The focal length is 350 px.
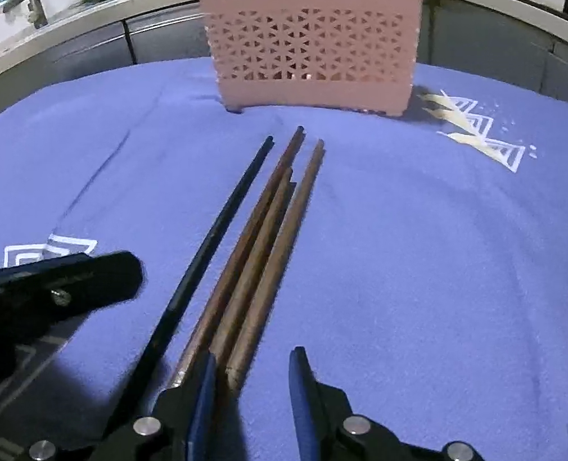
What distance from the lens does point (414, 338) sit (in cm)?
13.3

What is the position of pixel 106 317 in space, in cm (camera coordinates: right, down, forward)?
(-8.4, 4.0, 14.6)

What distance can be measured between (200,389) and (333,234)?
4.22 inches

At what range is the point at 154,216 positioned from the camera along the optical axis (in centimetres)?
19.1

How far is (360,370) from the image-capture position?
0.12 meters

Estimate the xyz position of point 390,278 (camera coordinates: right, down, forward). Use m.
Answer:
(0.049, 0.021, 0.154)

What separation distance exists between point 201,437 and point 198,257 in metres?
0.10

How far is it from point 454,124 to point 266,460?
279mm

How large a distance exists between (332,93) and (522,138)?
178 millimetres

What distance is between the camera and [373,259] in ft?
0.53

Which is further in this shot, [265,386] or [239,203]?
[239,203]

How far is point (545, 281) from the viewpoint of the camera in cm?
14.7

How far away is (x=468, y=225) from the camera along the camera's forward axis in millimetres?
175

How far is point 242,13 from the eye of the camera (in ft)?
0.72

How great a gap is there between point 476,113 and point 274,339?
0.945 ft

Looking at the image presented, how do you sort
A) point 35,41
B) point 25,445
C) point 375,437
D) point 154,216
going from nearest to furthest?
point 375,437 → point 25,445 → point 154,216 → point 35,41

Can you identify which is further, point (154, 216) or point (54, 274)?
point (154, 216)

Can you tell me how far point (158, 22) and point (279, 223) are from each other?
25.86 inches

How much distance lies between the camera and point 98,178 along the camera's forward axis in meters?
0.22

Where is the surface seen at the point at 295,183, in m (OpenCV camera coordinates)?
(0.007, -0.028, 0.203)

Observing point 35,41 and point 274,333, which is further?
point 35,41

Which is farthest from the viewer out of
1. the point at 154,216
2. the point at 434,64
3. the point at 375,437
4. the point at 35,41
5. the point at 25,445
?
the point at 434,64

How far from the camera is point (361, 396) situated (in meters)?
0.12
